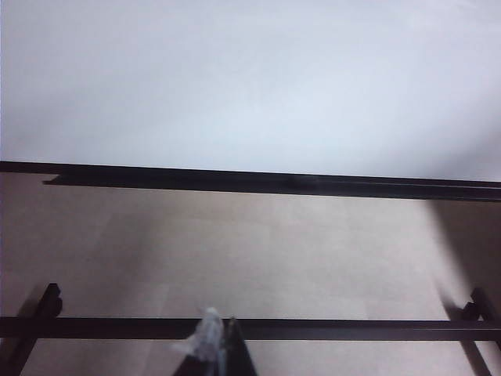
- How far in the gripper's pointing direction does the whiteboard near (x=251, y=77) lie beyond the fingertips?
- approx. 33cm
